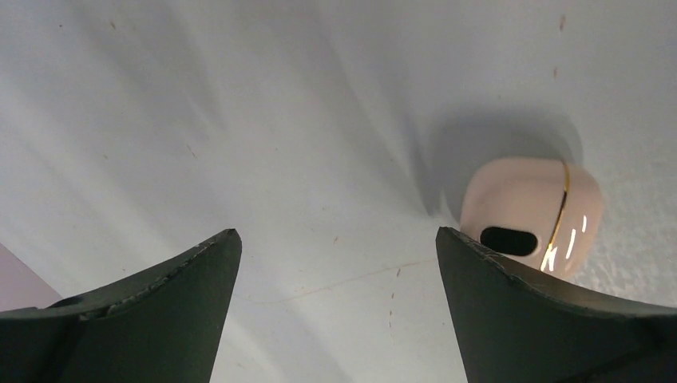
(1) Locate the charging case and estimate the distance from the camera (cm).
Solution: (531, 215), 12 cm
